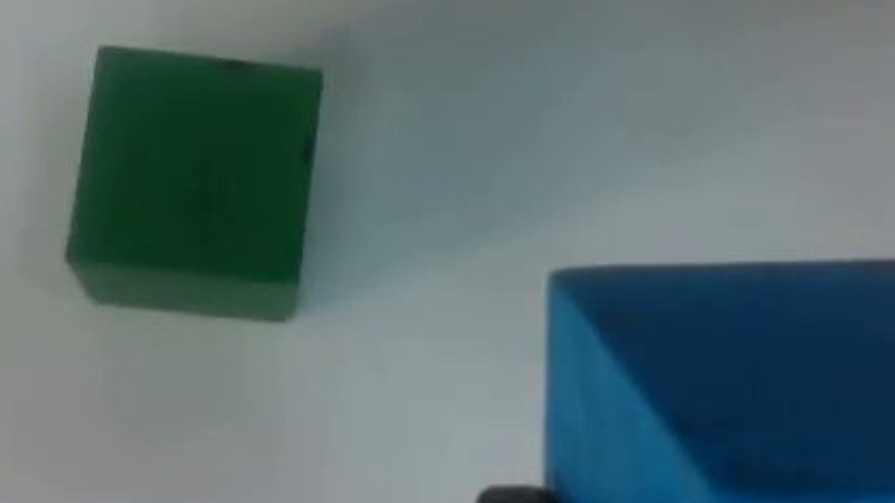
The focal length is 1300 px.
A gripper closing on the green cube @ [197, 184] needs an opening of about 0.049 meters.
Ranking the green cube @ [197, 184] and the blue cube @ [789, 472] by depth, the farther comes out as the green cube.
